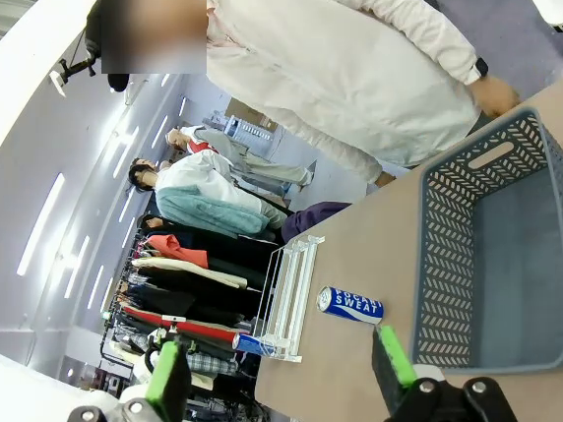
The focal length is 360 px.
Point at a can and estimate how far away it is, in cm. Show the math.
Location: (337, 302)
Edges: (347, 318), (354, 293)
Span in pixels = √((354 - 347)² + (318 - 293)²) = 26 px
Physical span ≈ 5.0 cm
Distance = focal length · physical span / span in pixels = 360 · 5.0 / 26 = 69.2 cm
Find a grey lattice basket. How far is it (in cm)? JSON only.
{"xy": [507, 289], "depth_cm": 43.6}
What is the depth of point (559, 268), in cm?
36.3
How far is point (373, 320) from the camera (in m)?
0.680
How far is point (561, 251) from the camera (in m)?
0.369
